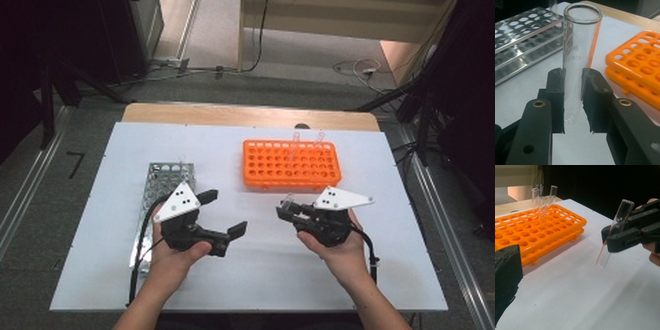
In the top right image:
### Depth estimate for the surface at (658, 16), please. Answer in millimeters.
The surface at (658, 16) sits about 1956 millimeters away.

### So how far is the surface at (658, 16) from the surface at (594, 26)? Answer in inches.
roughly 89.9 inches

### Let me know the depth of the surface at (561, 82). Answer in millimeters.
86 millimeters.

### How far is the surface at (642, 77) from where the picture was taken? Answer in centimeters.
I'd estimate 21.6 centimeters.

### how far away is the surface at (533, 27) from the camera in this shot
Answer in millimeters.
Roughly 280 millimeters from the viewpoint.

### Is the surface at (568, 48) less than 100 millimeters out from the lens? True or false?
true

